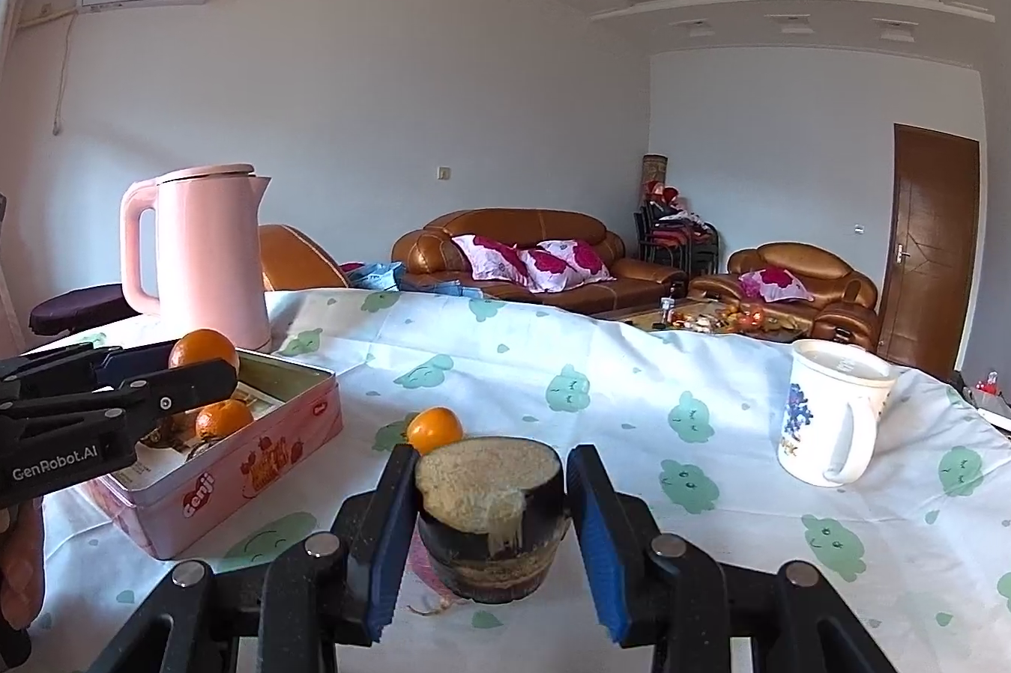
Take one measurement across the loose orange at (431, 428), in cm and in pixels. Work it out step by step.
True size ≈ 4.0 cm
Endpoints: (406, 439), (457, 419)
Apparent size = √((457 − 406)² + (439 − 419)²) = 55 px
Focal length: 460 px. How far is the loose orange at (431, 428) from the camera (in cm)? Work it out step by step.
Depth = focal length × true size ÷ apparent size = 460 × 4.0 ÷ 55 = 33.5 cm
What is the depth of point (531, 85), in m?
3.313
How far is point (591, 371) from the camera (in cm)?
45.0
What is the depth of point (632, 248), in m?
4.430
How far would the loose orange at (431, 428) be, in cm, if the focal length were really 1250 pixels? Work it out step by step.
Depth = focal length × true size ÷ apparent size = 1250 × 4.0 ÷ 55 = 90.9 cm
